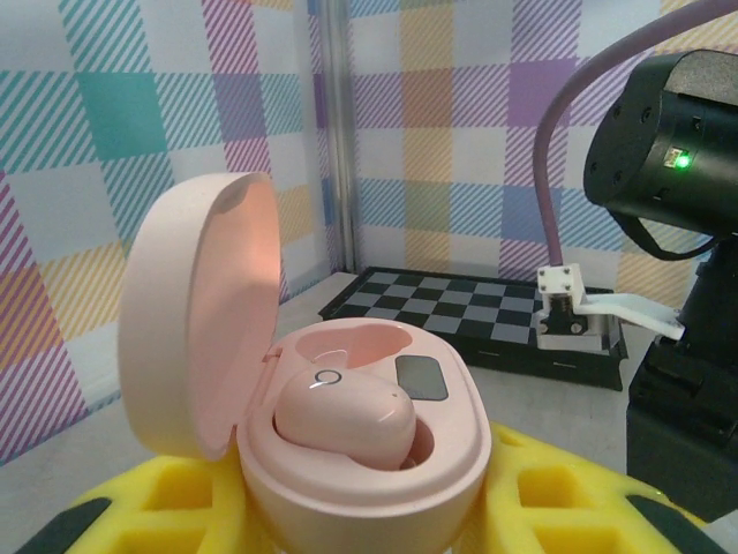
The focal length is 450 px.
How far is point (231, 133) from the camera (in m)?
0.630
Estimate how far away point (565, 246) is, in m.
0.694
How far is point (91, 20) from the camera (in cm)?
45.6
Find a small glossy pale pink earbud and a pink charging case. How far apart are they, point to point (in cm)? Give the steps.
Small glossy pale pink earbud: pixel (354, 414), depth: about 6.2 cm
Pink charging case: pixel (173, 326), depth: about 4.9 cm
Offset across the image: about 2.4 cm
Depth offset = 6.2 - 4.9 = 1.3 cm
Distance = sqrt(offset across the image^2 + depth offset^2) = sqrt(2.4^2 + 1.3^2) = 2.7 cm
